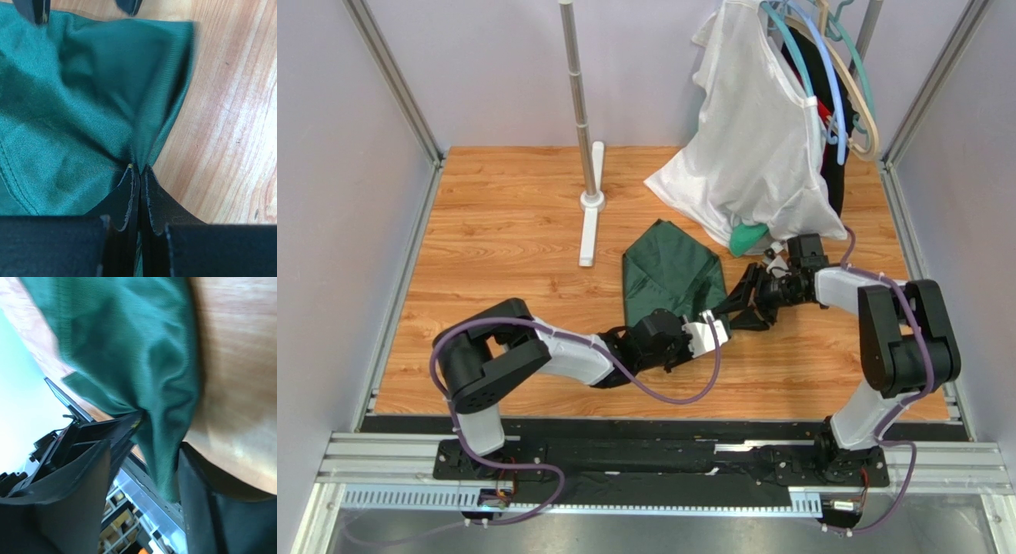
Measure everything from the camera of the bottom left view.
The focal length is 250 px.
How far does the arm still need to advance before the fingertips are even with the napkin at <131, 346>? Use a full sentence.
The gripper's remaining advance to be level with the napkin at <131, 346> is 51 millimeters.
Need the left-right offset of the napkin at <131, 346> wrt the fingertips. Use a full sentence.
Relative to the jaws, the side-to-side position of the napkin at <131, 346> is 7 millimeters to the left.
